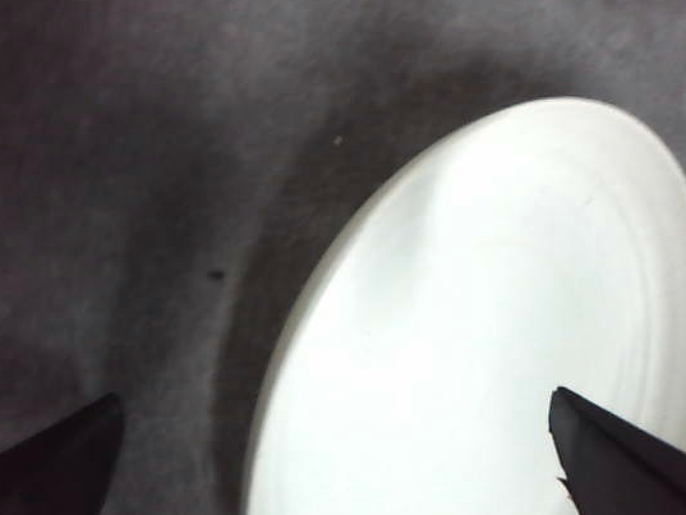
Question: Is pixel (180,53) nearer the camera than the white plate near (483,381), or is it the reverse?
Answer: Pixel (180,53) is nearer.

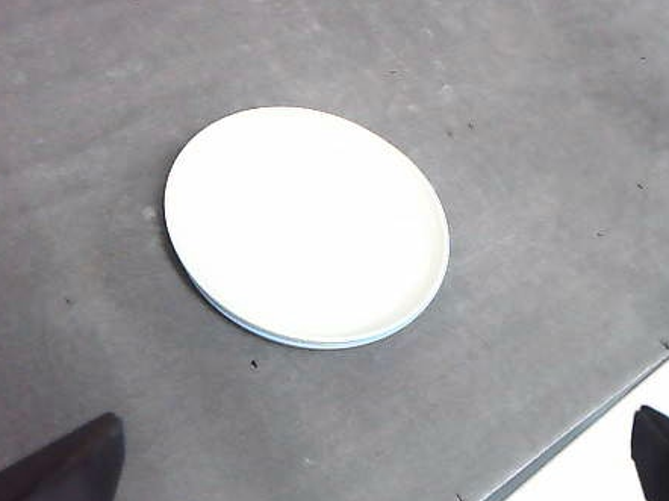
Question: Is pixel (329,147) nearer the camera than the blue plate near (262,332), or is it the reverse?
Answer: The blue plate near (262,332) is nearer.

